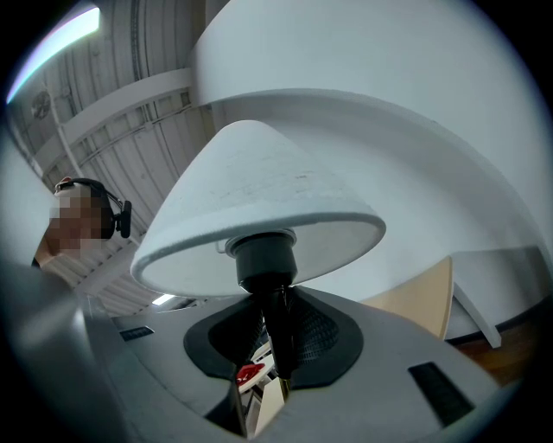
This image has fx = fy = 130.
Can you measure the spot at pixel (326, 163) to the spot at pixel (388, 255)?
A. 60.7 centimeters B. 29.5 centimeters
A

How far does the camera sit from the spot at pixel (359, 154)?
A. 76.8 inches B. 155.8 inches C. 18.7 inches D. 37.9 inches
C

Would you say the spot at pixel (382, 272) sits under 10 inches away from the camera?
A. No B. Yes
A

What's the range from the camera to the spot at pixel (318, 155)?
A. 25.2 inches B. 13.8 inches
A

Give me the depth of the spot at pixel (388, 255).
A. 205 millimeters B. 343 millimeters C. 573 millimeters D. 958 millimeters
C

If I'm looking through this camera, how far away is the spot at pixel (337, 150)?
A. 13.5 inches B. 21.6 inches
B

